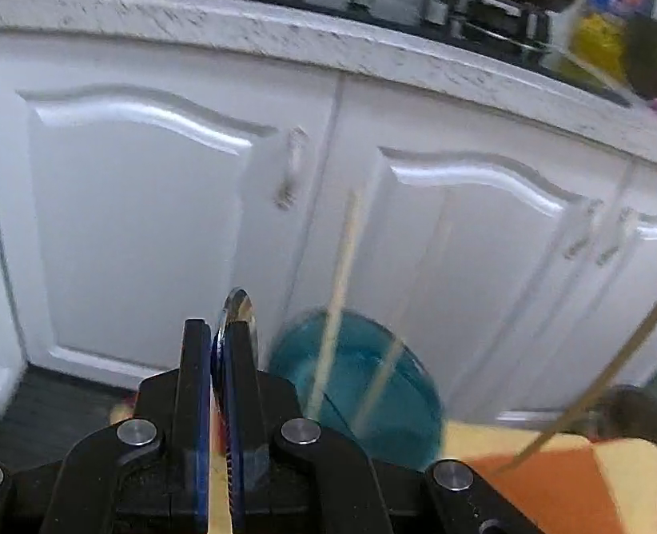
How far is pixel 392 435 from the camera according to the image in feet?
1.050

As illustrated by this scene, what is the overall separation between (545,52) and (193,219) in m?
0.645

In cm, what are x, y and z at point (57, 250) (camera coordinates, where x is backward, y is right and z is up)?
(-65.1, -39.8, 1.9)

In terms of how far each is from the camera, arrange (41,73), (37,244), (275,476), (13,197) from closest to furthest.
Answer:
(275,476)
(41,73)
(13,197)
(37,244)

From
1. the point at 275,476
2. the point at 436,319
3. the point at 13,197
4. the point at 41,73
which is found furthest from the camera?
the point at 436,319

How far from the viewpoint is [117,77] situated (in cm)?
49.1

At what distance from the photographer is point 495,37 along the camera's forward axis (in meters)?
0.679

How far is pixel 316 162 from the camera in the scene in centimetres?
58.4

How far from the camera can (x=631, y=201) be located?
64.6 cm

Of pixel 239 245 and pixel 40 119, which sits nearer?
pixel 40 119

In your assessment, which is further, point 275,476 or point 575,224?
point 575,224

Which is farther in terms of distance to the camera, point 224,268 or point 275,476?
point 224,268

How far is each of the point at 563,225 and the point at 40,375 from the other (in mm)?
970

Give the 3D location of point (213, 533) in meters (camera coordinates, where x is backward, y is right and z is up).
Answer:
(-0.316, -0.073, -0.197)

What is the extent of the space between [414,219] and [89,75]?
1.456 feet

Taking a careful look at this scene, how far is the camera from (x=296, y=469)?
0.256 ft

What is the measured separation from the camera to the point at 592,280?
0.742 m

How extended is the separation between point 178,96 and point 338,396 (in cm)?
37.8

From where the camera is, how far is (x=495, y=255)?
693mm

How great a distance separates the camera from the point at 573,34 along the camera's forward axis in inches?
38.11

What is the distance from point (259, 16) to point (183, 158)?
20.4cm

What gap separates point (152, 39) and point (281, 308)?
1.405ft

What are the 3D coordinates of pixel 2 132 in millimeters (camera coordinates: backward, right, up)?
(-519, -417, 173)
